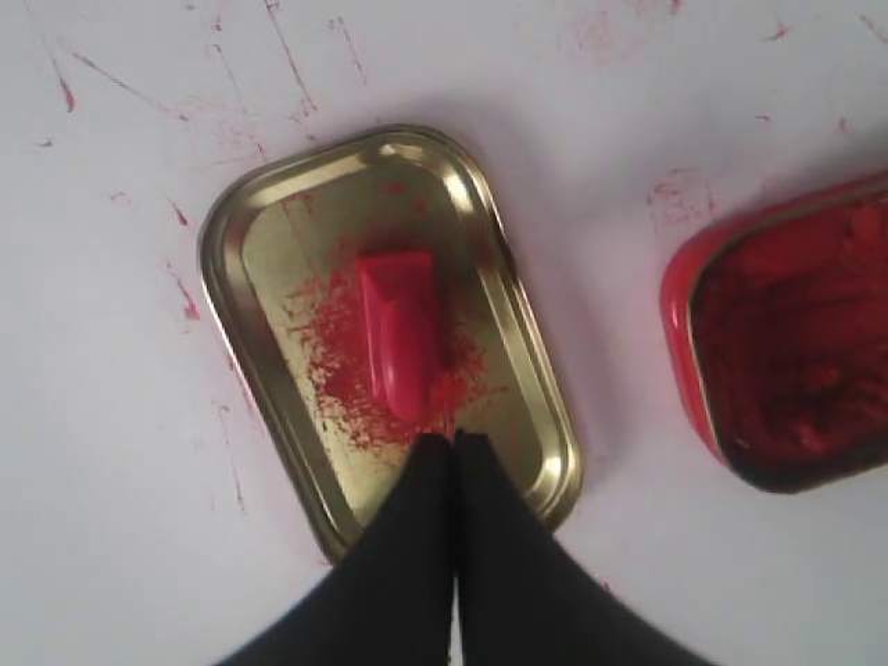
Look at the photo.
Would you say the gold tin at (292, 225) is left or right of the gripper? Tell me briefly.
Going by the photo, left.
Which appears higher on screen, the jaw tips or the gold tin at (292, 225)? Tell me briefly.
The gold tin at (292, 225) is higher in the 2D image.
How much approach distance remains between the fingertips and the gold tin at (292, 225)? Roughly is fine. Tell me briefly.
Estimated 9 centimetres.
